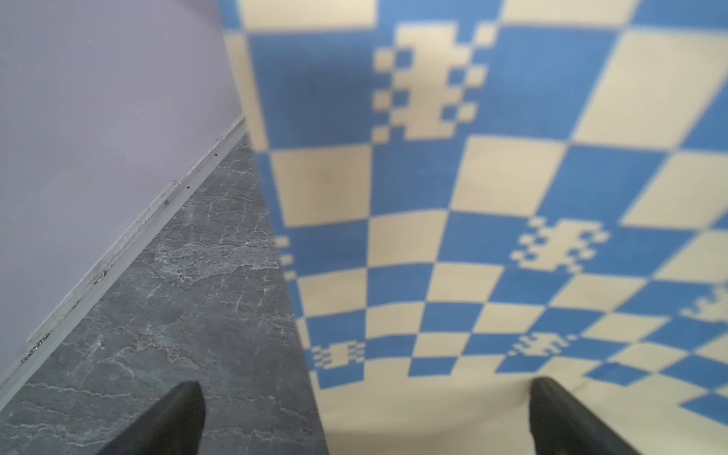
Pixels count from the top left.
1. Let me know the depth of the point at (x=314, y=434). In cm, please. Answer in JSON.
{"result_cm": 17.5}
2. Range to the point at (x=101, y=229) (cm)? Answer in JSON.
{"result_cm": 29.5}
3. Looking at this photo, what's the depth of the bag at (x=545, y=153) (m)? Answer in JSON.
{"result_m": 0.046}
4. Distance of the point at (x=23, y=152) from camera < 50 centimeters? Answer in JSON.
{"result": true}
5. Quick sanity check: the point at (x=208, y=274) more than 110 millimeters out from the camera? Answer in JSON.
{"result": true}
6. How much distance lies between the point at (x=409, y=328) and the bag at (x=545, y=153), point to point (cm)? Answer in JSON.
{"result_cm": 4.9}
